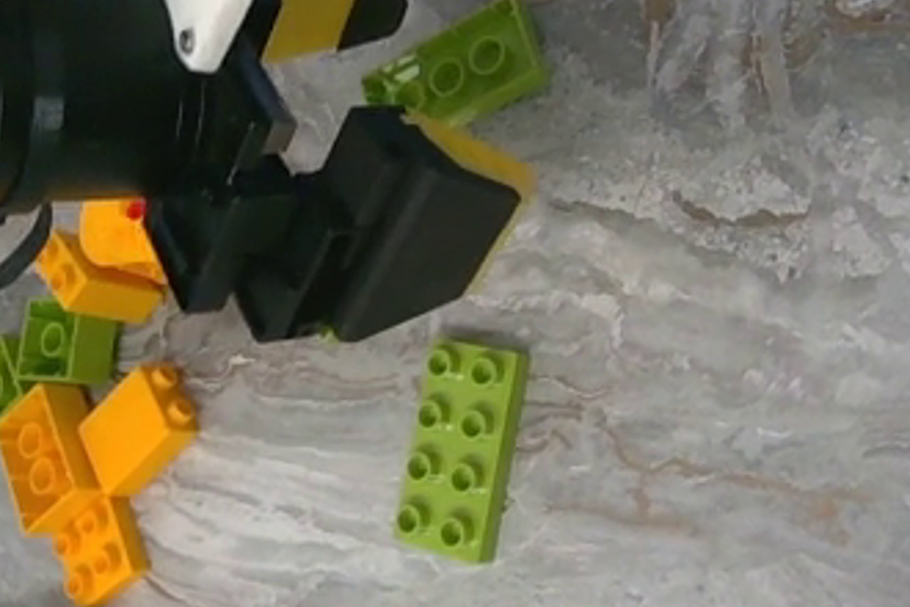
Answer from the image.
A card covers exactly one half of the image, right or left. Which half must it be if the orange brick located at (144, 426) is showing?
right
To carry the orange brick located at (144, 426) over to the green brick located at (475, 387), should the arm head toward the left side of the frame?
no
